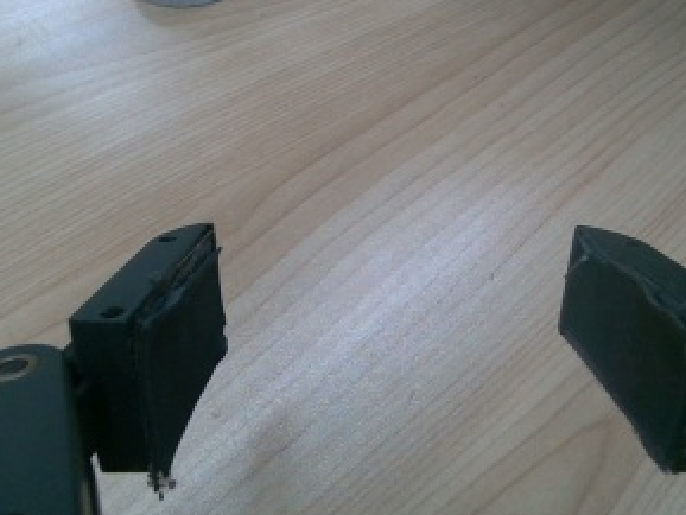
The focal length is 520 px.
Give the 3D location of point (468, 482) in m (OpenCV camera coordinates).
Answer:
(0.034, 0.061, 0.137)

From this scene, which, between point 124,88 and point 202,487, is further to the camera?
point 124,88

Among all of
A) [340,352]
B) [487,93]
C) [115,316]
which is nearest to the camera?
[115,316]

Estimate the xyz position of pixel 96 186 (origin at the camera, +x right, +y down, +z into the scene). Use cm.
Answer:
(-8.7, -2.5, 18.6)

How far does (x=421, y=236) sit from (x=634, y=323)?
9.8 centimetres

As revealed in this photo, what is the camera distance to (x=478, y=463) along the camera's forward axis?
0.457ft

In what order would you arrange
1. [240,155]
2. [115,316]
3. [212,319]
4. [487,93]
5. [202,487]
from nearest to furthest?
[115,316] < [212,319] < [202,487] < [240,155] < [487,93]

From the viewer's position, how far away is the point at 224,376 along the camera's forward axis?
5.94 inches

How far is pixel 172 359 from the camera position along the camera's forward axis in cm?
8.4

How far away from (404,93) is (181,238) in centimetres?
14.5

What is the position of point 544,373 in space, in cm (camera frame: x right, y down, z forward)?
(6.1, 3.5, 15.3)

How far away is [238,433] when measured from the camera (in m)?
0.14

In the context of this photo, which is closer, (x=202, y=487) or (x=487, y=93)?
(x=202, y=487)

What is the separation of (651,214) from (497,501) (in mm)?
120

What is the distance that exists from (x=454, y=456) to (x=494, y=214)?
8.6 cm

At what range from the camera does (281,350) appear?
0.15 meters

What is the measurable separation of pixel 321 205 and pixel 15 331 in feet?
0.34

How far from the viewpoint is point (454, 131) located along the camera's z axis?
0.20 metres

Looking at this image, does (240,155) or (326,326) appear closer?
(326,326)

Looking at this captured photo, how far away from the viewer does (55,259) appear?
170mm

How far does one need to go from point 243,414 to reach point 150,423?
7.1 cm

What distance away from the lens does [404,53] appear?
0.23 meters

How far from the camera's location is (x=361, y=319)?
0.16m
